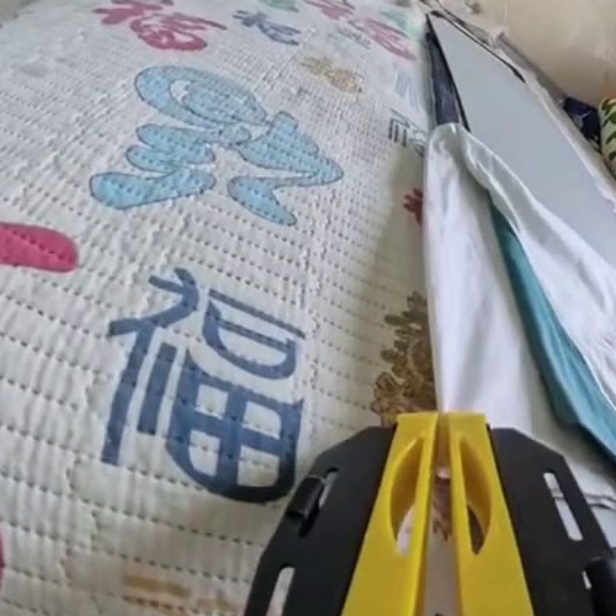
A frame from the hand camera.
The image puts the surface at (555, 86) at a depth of 230.7 centimetres.
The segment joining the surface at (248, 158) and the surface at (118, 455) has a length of 25.9 centimetres.
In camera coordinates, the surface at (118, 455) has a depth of 17.0 centimetres.
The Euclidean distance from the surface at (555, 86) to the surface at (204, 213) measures 301.0 centimetres.
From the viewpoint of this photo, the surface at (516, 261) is 40.3 centimetres away.
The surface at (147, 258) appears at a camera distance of 24.0 centimetres.
